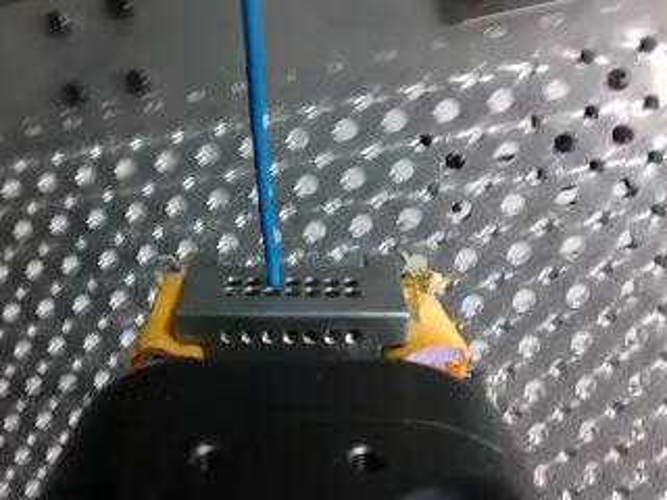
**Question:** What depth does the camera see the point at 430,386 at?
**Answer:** Maybe 8.4 centimetres.

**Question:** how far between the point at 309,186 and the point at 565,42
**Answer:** About 11.0 centimetres apart.

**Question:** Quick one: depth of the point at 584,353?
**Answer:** Estimated at 26.3 centimetres.

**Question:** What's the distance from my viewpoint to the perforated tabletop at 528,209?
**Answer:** The depth is 25.2 centimetres.

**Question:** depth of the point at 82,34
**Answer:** Close to 26.3 centimetres.

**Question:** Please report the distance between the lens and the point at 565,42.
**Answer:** Estimated at 23.5 centimetres.

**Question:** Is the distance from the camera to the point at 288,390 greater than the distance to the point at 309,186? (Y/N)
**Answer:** N

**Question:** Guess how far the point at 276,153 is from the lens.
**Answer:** The camera is 26.2 centimetres from the point at 276,153.

